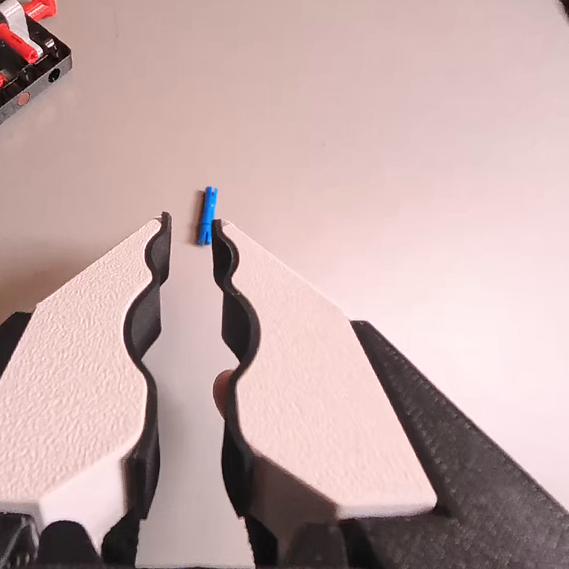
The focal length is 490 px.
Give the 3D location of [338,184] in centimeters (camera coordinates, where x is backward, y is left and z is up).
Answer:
(-21.7, -2.2, 4.3)

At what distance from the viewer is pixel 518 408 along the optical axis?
0.216m

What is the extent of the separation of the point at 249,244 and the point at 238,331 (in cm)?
2.4

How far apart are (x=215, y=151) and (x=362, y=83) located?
84 millimetres

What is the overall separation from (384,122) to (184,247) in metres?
0.115

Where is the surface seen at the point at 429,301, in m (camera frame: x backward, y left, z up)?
(-0.216, -0.058, -0.007)

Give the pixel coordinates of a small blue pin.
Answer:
(207, 215)

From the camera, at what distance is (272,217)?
201mm

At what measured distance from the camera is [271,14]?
0.232 meters

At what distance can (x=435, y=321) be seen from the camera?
214mm

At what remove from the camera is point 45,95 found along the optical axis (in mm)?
181

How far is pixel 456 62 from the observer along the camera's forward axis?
26.3 cm

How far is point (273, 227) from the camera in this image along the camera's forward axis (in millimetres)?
201

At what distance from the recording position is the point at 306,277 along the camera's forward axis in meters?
0.199
